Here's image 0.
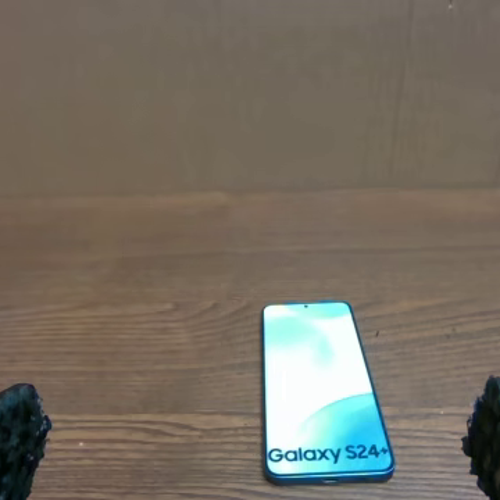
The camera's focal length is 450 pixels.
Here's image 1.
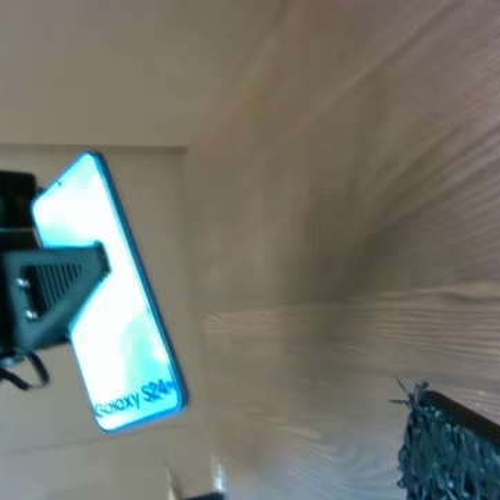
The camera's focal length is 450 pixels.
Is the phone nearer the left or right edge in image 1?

left

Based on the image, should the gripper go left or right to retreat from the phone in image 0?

left

